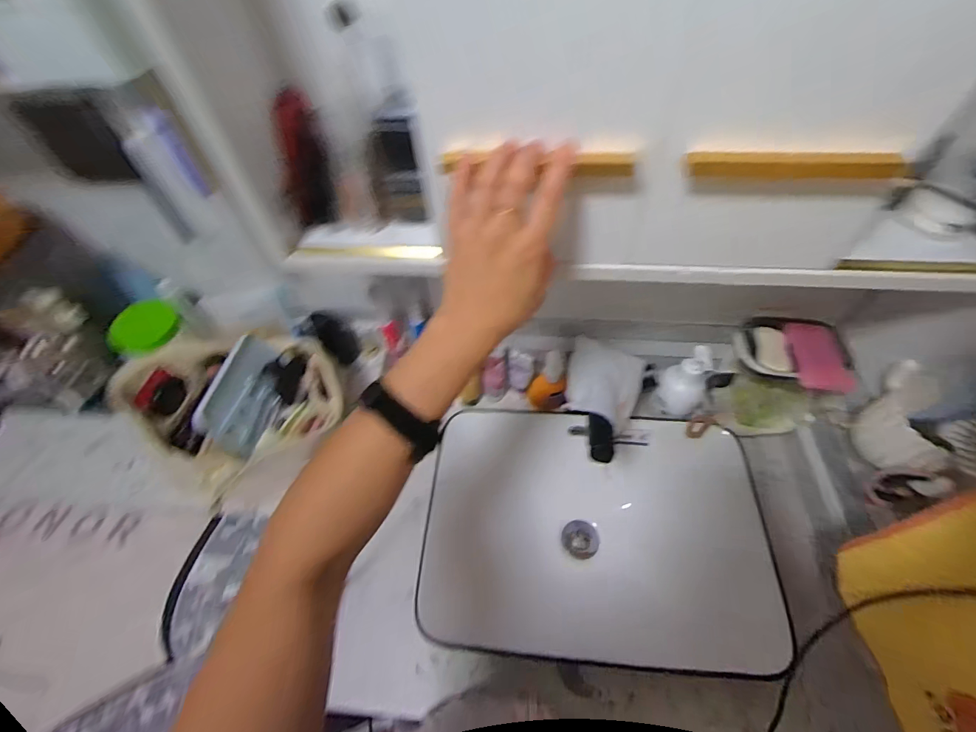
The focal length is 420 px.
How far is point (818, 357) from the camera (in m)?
0.519
